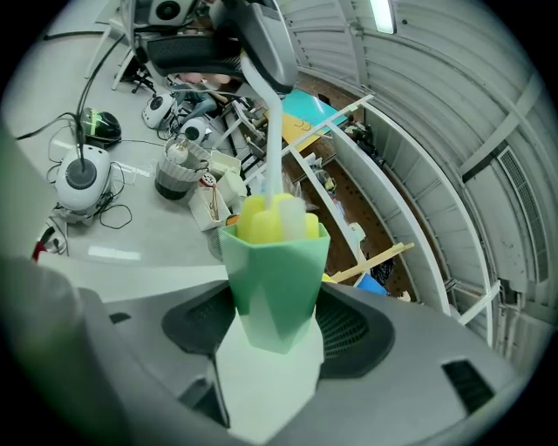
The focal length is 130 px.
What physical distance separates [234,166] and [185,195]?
2.211ft

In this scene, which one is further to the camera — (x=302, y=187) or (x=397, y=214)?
(x=302, y=187)

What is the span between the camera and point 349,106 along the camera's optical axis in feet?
3.105

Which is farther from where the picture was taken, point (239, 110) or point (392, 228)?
point (239, 110)

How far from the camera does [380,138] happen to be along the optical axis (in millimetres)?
1049

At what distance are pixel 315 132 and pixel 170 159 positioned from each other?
1.227 m

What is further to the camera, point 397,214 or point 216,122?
point 216,122

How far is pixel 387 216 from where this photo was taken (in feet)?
3.401

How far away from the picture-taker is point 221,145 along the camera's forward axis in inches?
86.45

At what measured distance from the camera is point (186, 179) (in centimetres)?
82.4

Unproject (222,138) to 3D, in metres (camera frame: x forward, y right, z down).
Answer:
(1.864, -0.900, -1.287)

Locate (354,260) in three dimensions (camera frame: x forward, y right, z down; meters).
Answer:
(1.335, 0.869, 0.483)

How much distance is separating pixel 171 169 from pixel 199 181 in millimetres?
448

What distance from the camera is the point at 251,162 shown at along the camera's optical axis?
2025 millimetres

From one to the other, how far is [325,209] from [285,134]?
108.3 cm

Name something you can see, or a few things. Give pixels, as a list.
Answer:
- cup (274, 280)
- brush (272, 218)

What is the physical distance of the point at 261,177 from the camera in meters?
1.325

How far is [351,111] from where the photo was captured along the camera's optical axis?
3.160 ft
